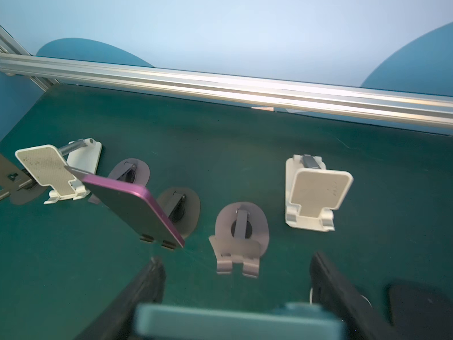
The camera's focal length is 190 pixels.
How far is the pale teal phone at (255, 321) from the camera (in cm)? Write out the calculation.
Actual span: about 6.6 cm
Opposite edges: (133, 321), (342, 321)
Span in the image = 342 - 133 = 209 px
Depth = focal length * actual span / span in the image = 190 * 6.6 / 209 = 6.0 cm
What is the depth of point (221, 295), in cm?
26.3
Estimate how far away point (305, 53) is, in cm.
31.2
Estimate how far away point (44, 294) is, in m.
0.286
